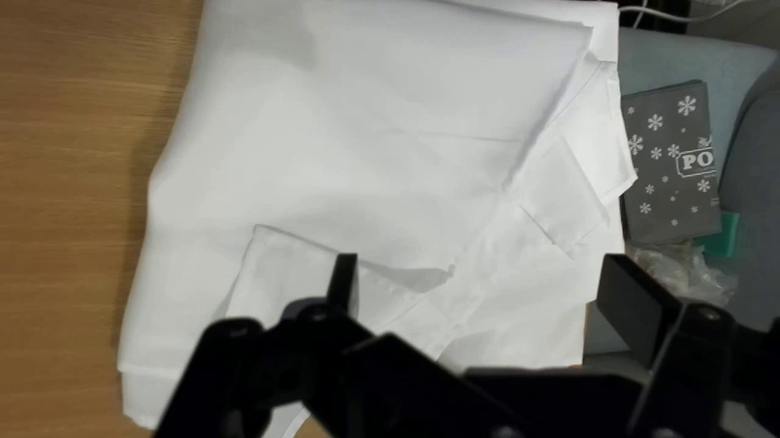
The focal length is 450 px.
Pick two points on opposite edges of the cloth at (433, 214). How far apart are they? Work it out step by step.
Physical span ≈ 43.7 cm
Endpoints: (147, 214), (619, 214)
Span in the image = 619 - 147 = 472 px
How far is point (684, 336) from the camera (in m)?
0.099
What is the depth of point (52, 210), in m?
0.355
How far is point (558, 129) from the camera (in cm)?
39.0
